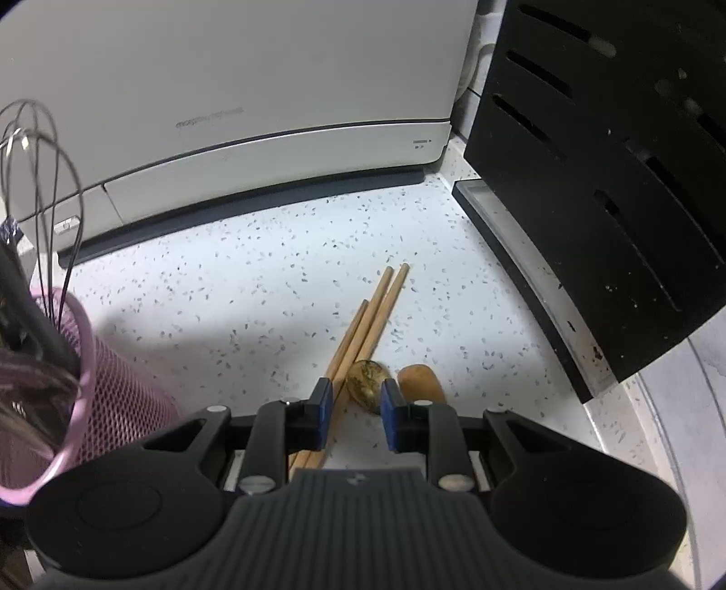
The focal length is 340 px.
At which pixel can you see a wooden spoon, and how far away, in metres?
(420, 384), 0.195 metres

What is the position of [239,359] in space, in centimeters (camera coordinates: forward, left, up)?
(19.8, 7.4, -3.2)

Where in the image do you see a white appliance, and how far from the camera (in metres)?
(272, 91), 0.188 metres

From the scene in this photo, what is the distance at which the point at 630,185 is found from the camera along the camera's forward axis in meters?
0.097

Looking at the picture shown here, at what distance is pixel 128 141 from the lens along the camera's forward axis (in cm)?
17.2

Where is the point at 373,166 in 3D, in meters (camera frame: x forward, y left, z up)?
(0.274, -0.012, 0.120)

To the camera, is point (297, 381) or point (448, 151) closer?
point (297, 381)

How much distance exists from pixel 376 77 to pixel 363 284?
0.151 m

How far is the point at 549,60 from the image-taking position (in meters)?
0.108

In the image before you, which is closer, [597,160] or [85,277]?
[597,160]

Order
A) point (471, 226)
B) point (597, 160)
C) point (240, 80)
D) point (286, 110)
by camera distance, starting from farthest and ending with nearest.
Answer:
point (471, 226) > point (286, 110) > point (240, 80) > point (597, 160)

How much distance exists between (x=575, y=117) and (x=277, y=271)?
20.7cm

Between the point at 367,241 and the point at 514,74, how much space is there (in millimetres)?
161

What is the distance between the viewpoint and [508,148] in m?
0.160

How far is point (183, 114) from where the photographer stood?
0.577 feet

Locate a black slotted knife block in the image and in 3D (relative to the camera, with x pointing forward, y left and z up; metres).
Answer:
[613,204], at (0.109, -0.107, 0.043)

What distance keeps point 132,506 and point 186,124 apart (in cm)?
22.4

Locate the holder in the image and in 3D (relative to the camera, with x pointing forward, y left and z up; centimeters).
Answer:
[114, 400], at (10.5, 9.7, -3.7)

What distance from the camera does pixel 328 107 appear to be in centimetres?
21.3

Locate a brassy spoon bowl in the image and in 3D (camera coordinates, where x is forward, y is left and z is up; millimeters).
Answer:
[368,384], at (183, -5, -42)

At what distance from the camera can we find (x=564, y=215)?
138 mm

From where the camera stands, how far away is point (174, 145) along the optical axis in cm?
19.2
